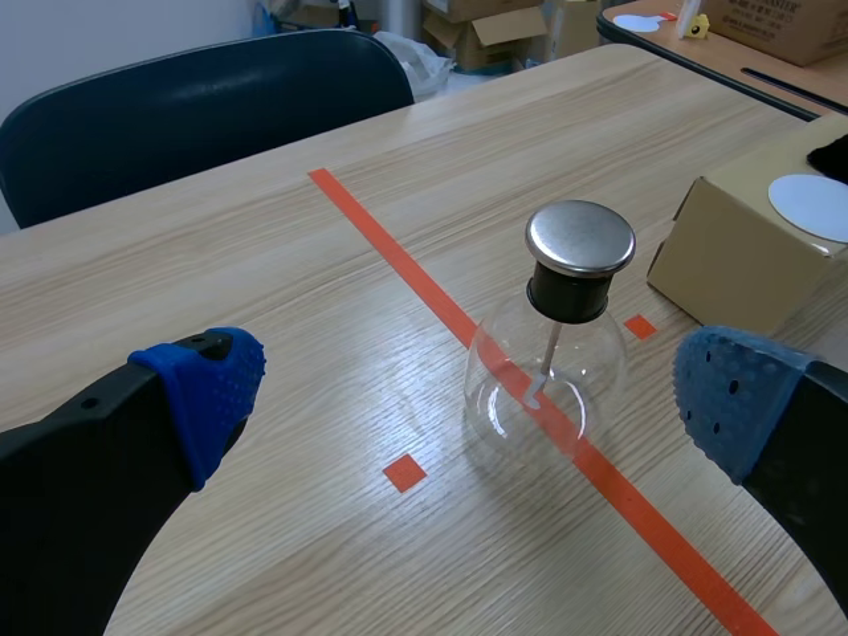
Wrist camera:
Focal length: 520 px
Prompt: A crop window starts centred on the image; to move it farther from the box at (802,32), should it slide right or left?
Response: Left.

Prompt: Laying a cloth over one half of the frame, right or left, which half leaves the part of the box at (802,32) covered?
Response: Right.

